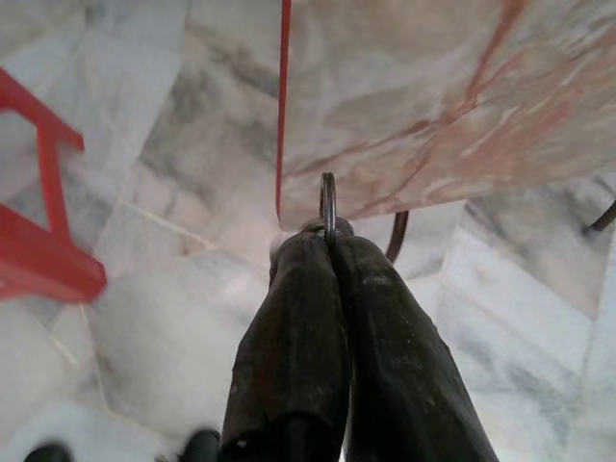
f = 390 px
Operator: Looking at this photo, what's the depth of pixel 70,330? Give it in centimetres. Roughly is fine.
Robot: Roughly 63 centimetres from the viewpoint.
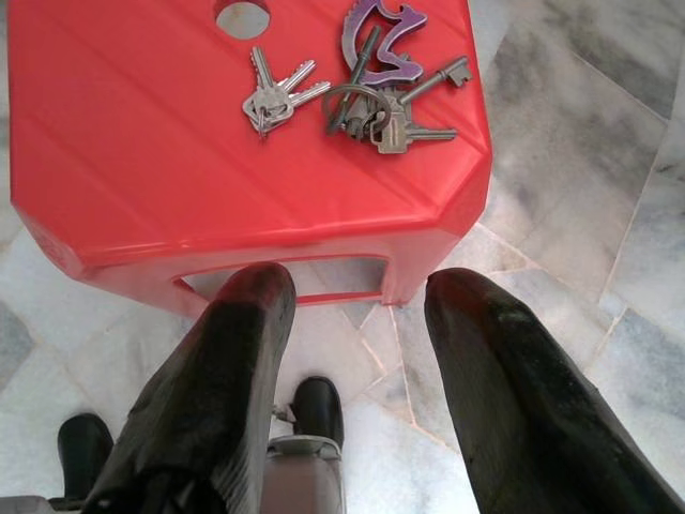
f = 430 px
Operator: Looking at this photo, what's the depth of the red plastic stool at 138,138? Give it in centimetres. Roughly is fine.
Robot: Roughly 23 centimetres from the viewpoint.
